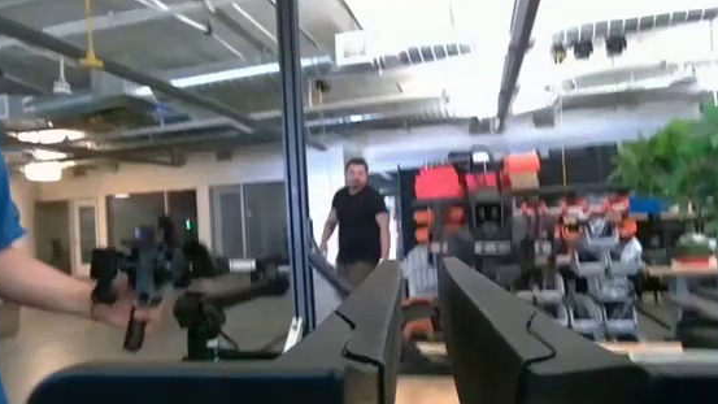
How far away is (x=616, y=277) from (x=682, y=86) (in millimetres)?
3253

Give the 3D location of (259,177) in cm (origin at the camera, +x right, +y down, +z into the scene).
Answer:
(-119.4, -29.4, 509.2)

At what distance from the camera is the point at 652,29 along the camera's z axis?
11.865ft

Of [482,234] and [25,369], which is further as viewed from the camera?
[25,369]

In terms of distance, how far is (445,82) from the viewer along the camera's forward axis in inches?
172.62

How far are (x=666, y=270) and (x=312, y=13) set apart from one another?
3149mm

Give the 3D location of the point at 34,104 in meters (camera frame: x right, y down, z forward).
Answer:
(-3.466, -1.040, 4.601)

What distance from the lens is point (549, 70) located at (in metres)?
4.16

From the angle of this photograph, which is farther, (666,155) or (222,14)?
(222,14)

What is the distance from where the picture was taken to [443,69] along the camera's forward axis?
4.13m

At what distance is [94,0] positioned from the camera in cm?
338.8

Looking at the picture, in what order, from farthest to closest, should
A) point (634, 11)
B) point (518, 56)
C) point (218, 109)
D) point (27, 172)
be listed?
1. point (27, 172)
2. point (218, 109)
3. point (634, 11)
4. point (518, 56)

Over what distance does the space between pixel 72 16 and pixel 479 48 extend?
3.41 m

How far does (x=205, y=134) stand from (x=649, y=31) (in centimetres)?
476.1

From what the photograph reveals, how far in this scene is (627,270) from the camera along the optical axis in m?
2.05

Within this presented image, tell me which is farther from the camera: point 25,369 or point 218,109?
point 218,109

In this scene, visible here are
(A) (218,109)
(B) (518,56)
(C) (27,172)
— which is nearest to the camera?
(B) (518,56)

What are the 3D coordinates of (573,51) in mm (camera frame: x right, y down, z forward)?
(2065, -1451, 3945)

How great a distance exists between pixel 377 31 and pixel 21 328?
4.78m

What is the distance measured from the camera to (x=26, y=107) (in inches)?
181.23

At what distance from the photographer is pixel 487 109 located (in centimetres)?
453.2

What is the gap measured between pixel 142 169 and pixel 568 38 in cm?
488.0

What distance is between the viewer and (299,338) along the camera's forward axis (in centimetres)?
78.2
